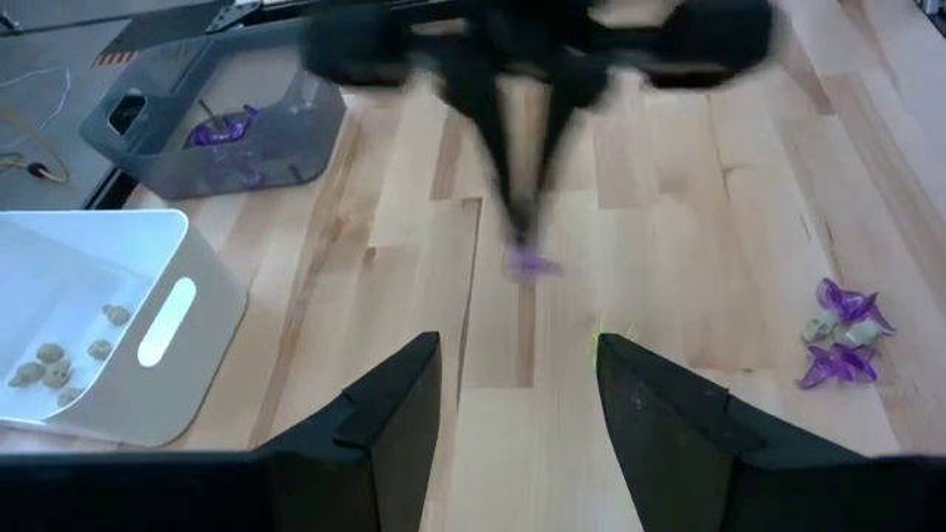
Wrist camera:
The fingertips would come level with the white bin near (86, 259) after a forward move of 0.257 meters.
The lateral offset of the white bin from the gripper fingertips is 0.320 meters to the left.
